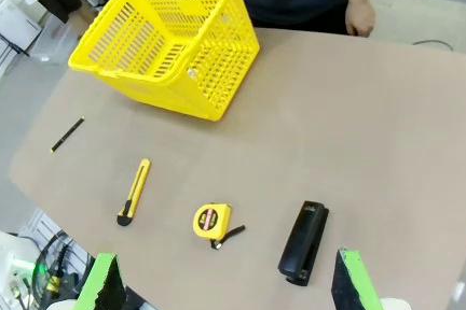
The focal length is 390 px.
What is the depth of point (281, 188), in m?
0.624
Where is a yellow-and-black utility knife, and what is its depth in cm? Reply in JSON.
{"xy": [133, 192], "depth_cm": 76.7}
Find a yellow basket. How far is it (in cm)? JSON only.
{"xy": [167, 39], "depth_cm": 94.6}
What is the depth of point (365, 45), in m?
0.674
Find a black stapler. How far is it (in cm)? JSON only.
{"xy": [303, 240], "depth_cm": 51.8}
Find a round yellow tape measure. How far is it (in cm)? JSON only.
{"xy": [211, 223], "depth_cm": 63.3}
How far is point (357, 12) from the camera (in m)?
0.871
